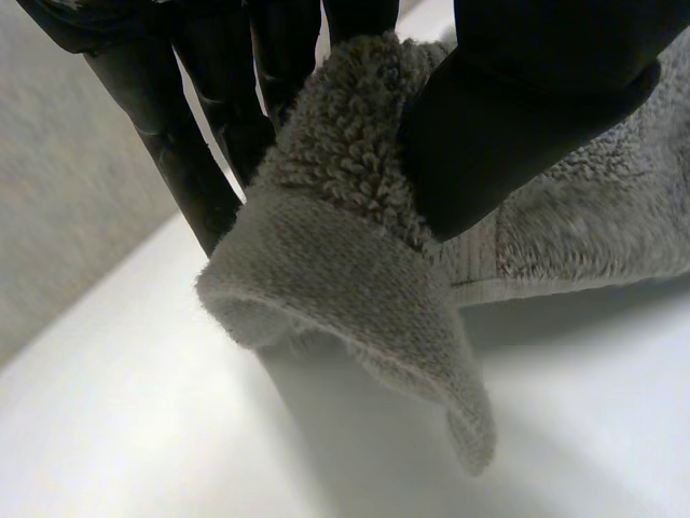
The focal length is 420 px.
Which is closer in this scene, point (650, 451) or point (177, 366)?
point (650, 451)

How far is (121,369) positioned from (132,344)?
2.9cm

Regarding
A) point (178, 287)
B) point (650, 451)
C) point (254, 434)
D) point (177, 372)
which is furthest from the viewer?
point (178, 287)

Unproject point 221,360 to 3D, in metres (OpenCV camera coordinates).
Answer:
(-0.086, 0.068, 0.291)

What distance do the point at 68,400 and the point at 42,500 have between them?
103 millimetres

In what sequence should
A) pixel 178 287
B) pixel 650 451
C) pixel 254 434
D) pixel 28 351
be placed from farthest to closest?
1. pixel 28 351
2. pixel 178 287
3. pixel 254 434
4. pixel 650 451

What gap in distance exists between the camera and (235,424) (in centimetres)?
24.0

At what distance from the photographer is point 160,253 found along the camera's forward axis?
532 mm

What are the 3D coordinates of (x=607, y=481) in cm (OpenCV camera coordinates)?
(9.1, 7.7, 14.6)

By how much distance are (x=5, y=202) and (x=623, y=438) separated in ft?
2.130

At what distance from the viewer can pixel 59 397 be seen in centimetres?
38.8

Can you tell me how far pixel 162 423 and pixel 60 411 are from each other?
0.160 m

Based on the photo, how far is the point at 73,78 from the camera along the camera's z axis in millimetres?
525

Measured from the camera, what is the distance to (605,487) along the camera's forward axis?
0.145m

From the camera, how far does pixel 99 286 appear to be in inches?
22.48

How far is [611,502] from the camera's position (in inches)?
5.57

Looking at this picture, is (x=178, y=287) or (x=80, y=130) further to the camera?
(x=80, y=130)

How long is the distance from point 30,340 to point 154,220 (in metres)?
0.225

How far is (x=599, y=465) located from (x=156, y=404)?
0.880 ft

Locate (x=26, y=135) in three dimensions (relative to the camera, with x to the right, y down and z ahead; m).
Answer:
(-0.390, -0.155, 0.512)

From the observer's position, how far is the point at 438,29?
622mm

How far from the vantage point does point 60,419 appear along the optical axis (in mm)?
356

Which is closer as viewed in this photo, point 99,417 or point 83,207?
point 99,417
